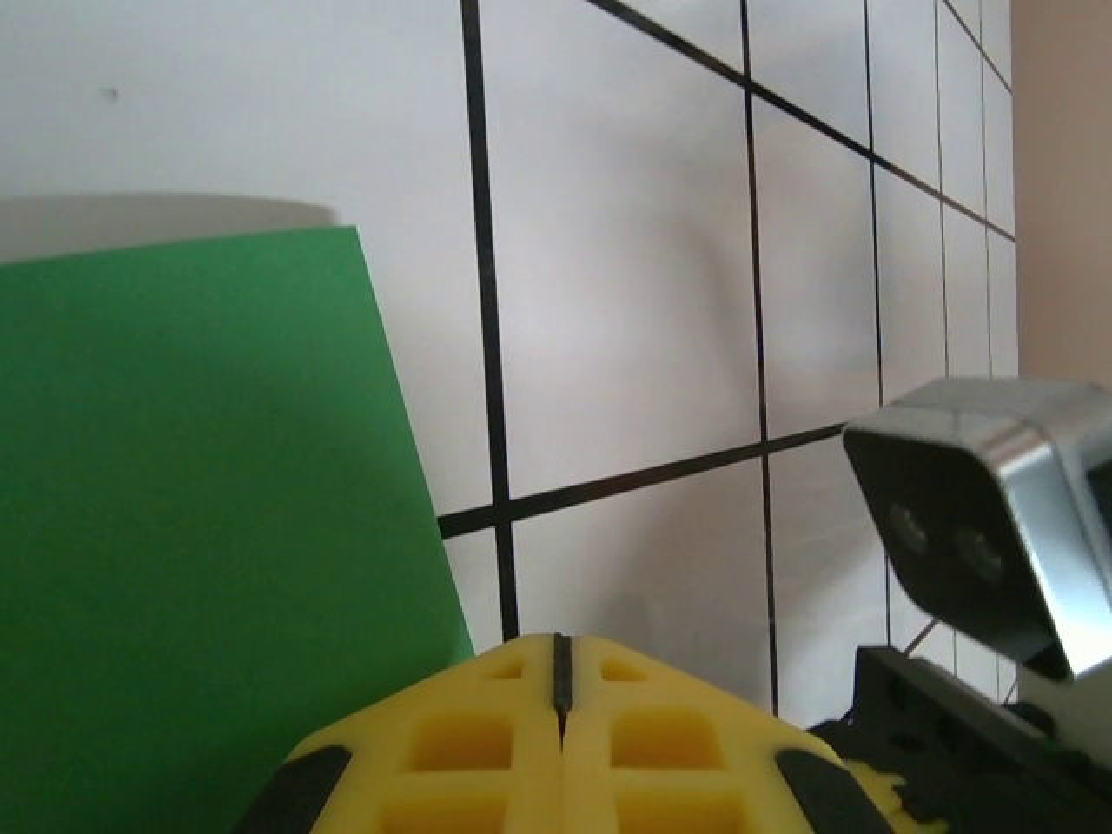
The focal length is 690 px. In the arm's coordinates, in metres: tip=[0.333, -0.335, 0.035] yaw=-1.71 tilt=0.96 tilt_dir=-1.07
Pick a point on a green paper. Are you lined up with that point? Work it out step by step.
Green paper: pixel (152, 537)
Going straight down, the gripper lands at: (474, 646)
Gap right in the image ≈ -0.046 m
Gap up in the image ≈ 0.020 m
Image right, in the arm's axes = (cos(yaw), sin(yaw)) = (cos(-1.71), sin(-1.71)) = (-0.139, -0.990)
Image up, in the arm's axes = (-sin(yaw), cos(yaw)) = (0.990, -0.139)
Move = gap right × image right + gap up × image up = -0.046 × (-0.139, -0.990) + 0.020 × (0.990, -0.139) = (0.026, 0.043) m
Goal = tip + move = (0.333, -0.335) + (0.026, 0.043) = (0.359, -0.292) m
Distance to move = √(0.026² + 0.043²) = 0.050 m
Lined up (within 0.02 m)? 0.050 ≥ 0.02, so no
